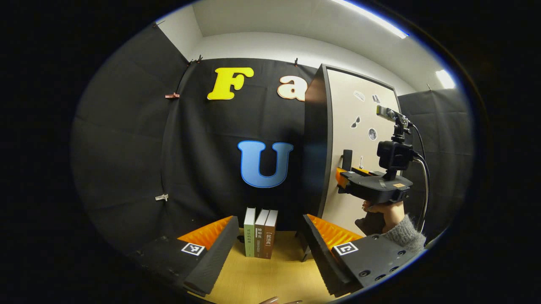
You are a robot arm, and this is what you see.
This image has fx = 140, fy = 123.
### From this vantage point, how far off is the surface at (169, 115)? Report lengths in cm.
59.4 centimetres

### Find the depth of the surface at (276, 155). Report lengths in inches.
31.9 inches

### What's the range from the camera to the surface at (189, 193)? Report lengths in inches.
27.2 inches

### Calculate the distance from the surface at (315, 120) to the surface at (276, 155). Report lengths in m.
0.376 metres

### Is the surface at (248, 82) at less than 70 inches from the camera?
yes

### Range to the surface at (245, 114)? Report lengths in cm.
76.4 centimetres

